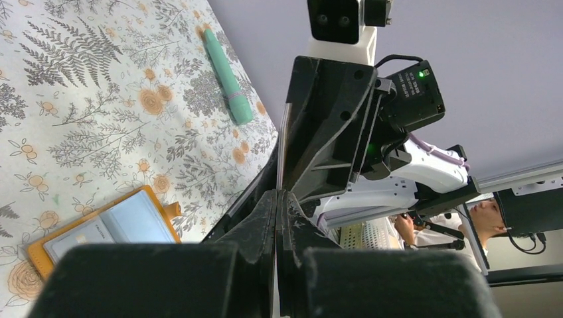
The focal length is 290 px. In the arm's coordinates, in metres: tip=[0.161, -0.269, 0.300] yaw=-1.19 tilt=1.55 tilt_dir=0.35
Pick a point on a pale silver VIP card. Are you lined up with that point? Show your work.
Pale silver VIP card: pixel (90, 233)
Spot straight below the gripper: (35, 281)
Error right in the picture ≈ 0.024 m
Error up in the picture ≈ 0.056 m
Picture right, in the arm's axes = (cos(yaw), sin(yaw)) = (cos(-1.19), sin(-1.19)) = (0.372, -0.928)
Picture up, in the arm's axes = (-sin(yaw), cos(yaw)) = (0.928, 0.372)
Move = error right * picture right + error up * picture up = 0.024 * (0.372, -0.928) + 0.056 * (0.928, 0.372) = (0.061, -0.001) m
Goal = tip + move = (0.161, -0.269) + (0.061, -0.001) = (0.222, -0.270) m
Distance to move = sqrt(0.061^2 + (-0.001)^2) = 0.061 m
Lined up (within 0.02 m)? 0.061 >= 0.02, so no
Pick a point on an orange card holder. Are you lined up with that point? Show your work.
Orange card holder: pixel (40, 258)
Spot straight below the gripper: (35, 281)
Error right in the picture ≈ -0.008 m
Error up in the picture ≈ 0.020 m
Picture right, in the arm's axes = (cos(yaw), sin(yaw)) = (cos(-1.19), sin(-1.19)) = (0.372, -0.928)
Picture up, in the arm's axes = (-sin(yaw), cos(yaw)) = (0.928, 0.372)
Move = error right * picture right + error up * picture up = -0.008 * (0.372, -0.928) + 0.020 * (0.928, 0.372) = (0.016, 0.015) m
Goal = tip + move = (0.161, -0.269) + (0.016, 0.015) = (0.177, -0.254) m
Distance to move = sqrt(0.016^2 + 0.015^2) = 0.022 m
Lined up (within 0.02 m)? 0.022 >= 0.02, so no
